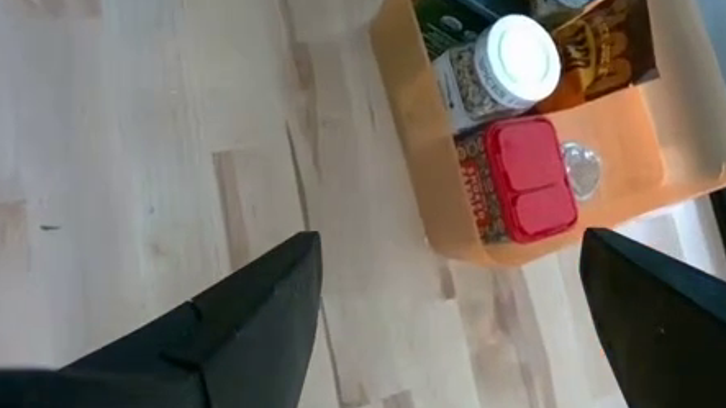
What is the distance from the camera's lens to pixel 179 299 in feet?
0.94

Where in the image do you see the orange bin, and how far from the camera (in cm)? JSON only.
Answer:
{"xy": [712, 123], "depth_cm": 38.9}

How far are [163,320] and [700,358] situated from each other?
71mm

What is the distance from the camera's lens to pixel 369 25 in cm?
34.8

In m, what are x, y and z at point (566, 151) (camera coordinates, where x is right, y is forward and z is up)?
(0.125, 0.317, 0.032)

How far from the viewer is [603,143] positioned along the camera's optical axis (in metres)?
0.41

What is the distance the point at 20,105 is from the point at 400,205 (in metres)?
0.21

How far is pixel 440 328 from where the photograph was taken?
33.5 cm

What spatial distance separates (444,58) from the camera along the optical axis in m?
0.28

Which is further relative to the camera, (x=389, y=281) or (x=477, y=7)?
(x=389, y=281)

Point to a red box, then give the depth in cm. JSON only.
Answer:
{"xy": [528, 181], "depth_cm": 27.3}

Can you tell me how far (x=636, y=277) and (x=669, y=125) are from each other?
41.0 cm

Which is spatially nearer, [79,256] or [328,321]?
[79,256]

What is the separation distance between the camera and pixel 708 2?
1.90 m

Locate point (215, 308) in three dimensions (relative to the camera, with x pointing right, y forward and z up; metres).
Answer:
(-0.020, 0.075, -0.014)

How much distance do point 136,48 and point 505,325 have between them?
0.28m

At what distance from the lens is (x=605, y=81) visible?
288 mm

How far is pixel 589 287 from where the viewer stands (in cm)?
10.2
